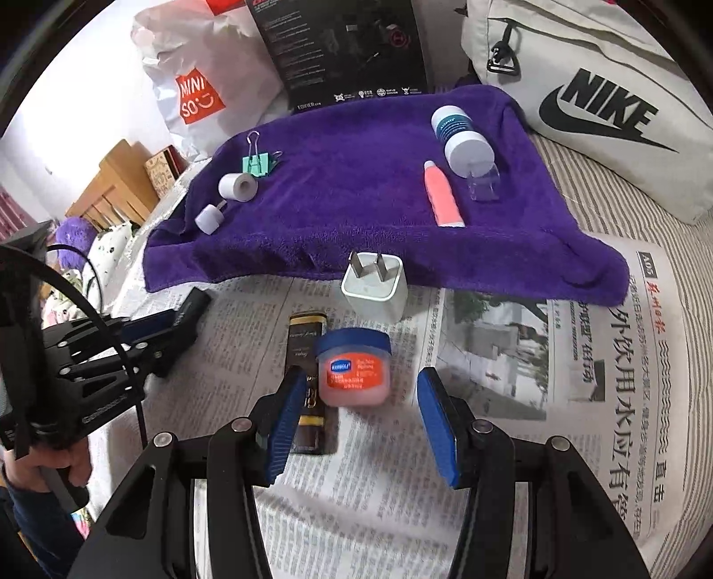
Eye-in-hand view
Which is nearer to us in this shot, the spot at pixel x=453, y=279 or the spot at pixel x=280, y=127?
spot at pixel x=453, y=279
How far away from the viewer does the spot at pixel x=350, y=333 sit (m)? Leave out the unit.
0.126
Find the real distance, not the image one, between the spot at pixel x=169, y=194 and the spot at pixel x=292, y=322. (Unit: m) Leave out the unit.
0.410
